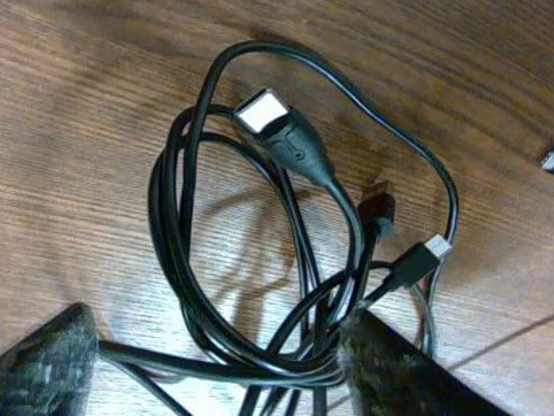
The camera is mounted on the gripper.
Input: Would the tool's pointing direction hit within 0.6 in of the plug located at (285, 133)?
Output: No
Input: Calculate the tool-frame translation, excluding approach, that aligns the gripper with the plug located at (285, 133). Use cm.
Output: Right: 1.7 cm; up: 2.7 cm
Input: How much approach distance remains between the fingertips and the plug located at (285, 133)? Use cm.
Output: About 4.9 cm
